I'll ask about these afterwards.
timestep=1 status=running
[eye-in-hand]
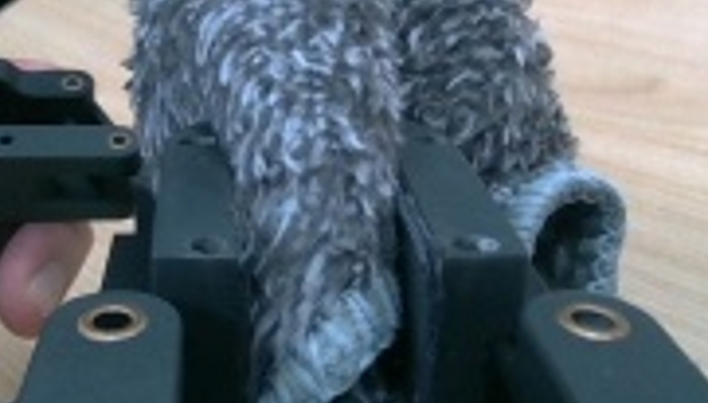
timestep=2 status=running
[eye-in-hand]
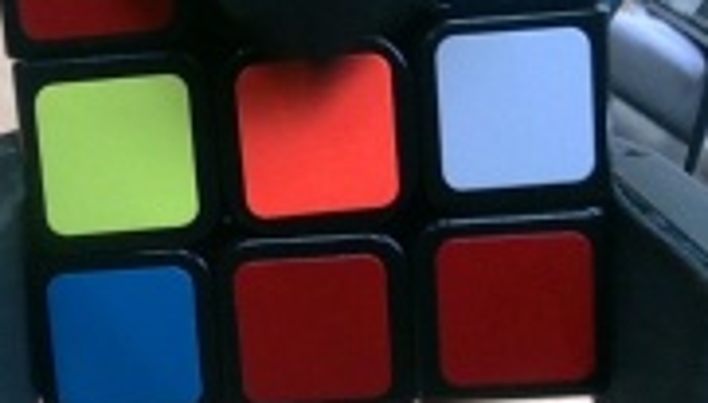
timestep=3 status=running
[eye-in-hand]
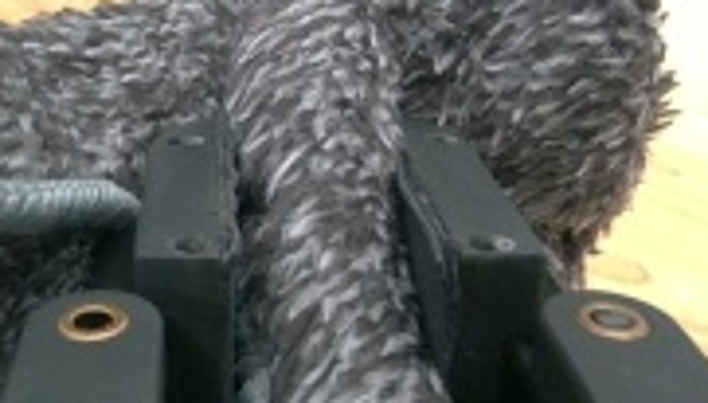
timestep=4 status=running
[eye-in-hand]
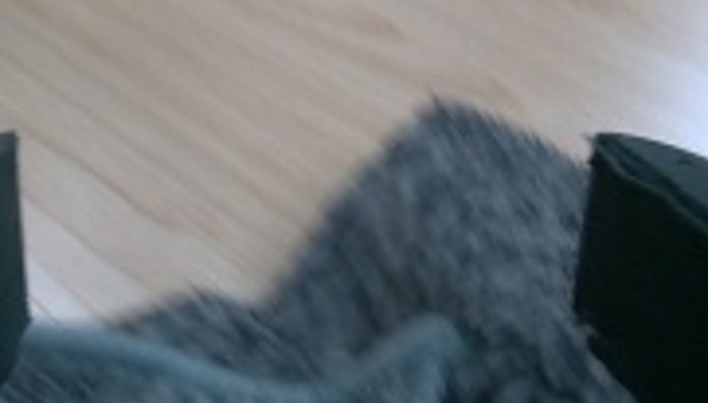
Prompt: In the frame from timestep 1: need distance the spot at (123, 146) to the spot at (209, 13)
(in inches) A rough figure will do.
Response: 3

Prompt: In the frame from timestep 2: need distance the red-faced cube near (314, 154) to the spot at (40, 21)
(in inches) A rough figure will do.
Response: 1

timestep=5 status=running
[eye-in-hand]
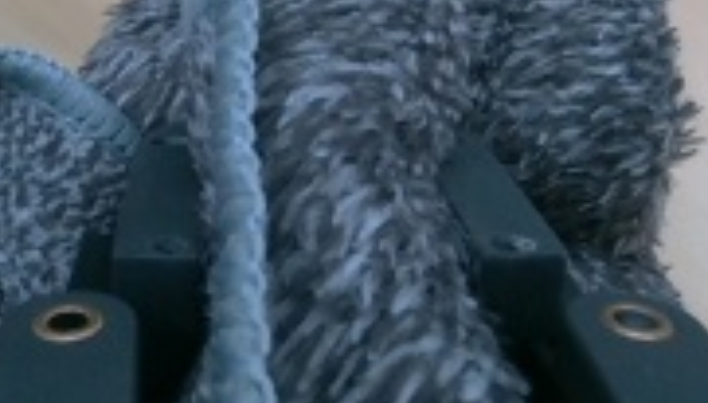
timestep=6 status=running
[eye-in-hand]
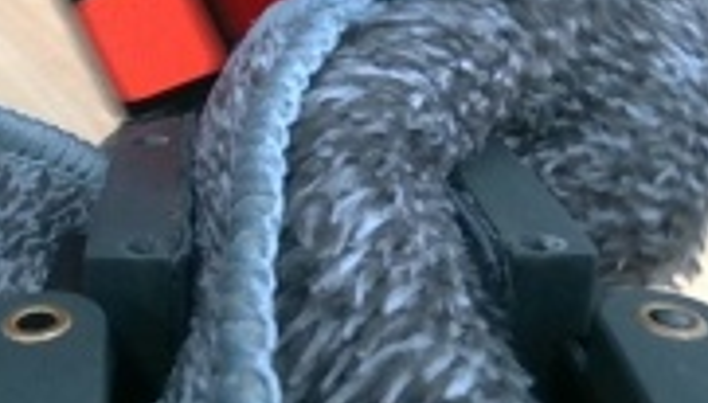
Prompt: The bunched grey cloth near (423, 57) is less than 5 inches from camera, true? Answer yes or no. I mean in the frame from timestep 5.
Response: Yes

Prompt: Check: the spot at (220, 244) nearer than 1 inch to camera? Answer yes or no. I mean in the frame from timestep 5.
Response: No

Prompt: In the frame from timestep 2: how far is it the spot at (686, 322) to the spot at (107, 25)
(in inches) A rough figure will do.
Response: 2

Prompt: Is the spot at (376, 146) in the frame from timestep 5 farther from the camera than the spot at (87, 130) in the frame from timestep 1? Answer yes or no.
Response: No

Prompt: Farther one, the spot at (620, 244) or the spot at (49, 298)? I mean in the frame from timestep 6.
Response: spot at (620, 244)

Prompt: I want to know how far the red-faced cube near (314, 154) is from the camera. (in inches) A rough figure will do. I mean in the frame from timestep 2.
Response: 3

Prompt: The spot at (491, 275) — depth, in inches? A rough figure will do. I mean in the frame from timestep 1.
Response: 3

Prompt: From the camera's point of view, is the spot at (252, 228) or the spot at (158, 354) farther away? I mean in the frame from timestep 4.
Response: spot at (252, 228)

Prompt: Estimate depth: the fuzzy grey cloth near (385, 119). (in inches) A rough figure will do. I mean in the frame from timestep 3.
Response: 4

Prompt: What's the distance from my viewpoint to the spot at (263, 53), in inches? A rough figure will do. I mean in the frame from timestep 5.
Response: 3

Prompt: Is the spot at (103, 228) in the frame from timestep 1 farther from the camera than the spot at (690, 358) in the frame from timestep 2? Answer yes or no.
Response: Yes

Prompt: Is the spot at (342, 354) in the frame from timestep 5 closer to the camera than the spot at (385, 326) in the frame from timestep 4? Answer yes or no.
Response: Yes

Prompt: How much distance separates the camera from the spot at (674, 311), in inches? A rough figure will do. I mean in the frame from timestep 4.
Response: 3

